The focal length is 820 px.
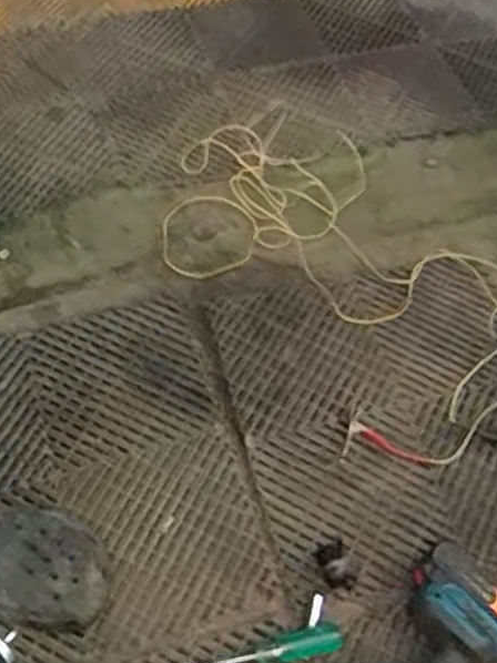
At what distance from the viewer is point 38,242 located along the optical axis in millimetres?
1152

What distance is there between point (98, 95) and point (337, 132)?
0.386 meters

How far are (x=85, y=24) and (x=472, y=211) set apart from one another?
2.429 feet

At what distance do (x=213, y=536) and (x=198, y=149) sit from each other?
1.912 feet

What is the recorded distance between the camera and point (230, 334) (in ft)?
3.532

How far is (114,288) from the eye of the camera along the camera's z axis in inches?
43.93

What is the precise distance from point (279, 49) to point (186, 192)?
0.359m

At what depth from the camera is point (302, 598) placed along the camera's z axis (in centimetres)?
89.6

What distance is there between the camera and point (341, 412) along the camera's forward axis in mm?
1010

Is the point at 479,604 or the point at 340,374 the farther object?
the point at 340,374

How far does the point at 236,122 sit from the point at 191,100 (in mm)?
85

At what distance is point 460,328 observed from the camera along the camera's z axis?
1064mm

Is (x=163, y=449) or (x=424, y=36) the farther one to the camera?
(x=424, y=36)

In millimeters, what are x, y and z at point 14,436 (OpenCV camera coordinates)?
(-275, 122, 979)

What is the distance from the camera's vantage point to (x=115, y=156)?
3.975ft

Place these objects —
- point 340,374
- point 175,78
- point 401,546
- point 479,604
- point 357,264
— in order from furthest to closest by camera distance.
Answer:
point 175,78 > point 357,264 > point 340,374 > point 401,546 > point 479,604

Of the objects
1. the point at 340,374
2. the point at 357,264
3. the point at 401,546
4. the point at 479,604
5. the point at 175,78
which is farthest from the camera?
the point at 175,78

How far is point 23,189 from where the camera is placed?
3.910ft

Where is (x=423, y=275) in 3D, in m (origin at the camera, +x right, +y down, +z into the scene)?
(0.239, -0.077, 1.116)

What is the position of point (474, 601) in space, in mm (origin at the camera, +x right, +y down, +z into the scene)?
(220, 262, 819)

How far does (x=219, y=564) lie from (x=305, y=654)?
0.426 ft

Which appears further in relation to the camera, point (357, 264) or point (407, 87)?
point (407, 87)

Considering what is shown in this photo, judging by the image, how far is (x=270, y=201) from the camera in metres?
1.190
